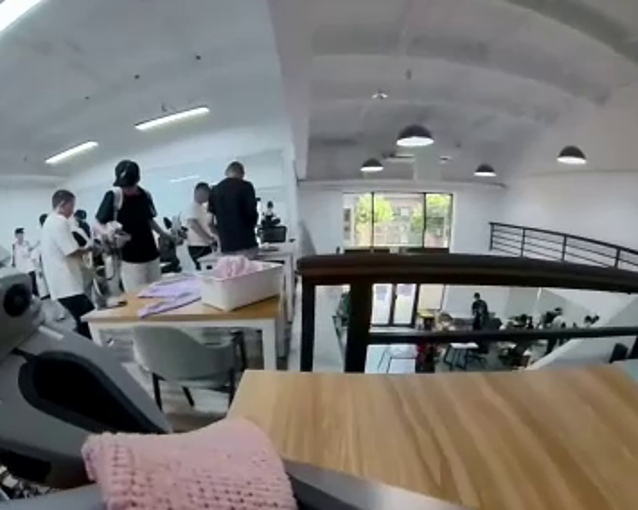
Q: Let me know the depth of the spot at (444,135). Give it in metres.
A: about 6.533 m
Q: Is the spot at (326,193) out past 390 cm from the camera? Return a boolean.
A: true
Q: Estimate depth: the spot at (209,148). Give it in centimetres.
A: about 495.5 cm
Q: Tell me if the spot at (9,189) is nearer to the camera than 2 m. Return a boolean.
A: false
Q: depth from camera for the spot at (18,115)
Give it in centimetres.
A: about 293.2 cm
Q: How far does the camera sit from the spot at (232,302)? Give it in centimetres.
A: about 109.7 cm
